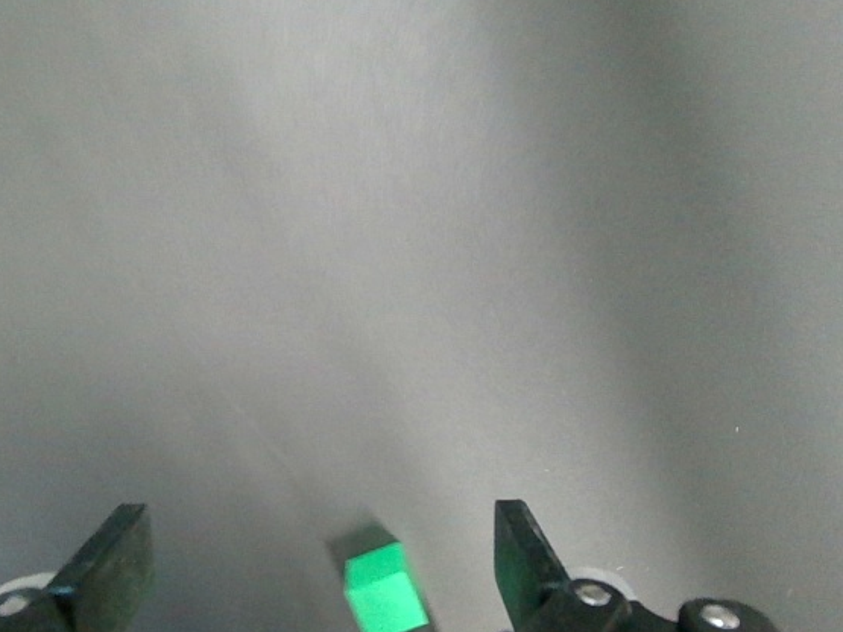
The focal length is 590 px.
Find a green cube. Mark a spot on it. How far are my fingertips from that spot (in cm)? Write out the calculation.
Where the fingertips would meet: pixel (324, 540), depth ≈ 16.4 cm
Green cube: pixel (378, 584), depth ≈ 33.3 cm
Forward = object depth − fingertip depth = 33.3 − 16.4 = 16.9 cm
Right of the fingertips ≈ 2.0 cm
Down from the fingertips ≈ 8.9 cm
Total distance = √(forward² + right² + down²) = √(16.9² + 2.0² + 8.9²) = 19.2 cm
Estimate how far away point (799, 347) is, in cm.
34.9
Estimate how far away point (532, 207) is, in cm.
33.8
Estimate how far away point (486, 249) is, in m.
0.34
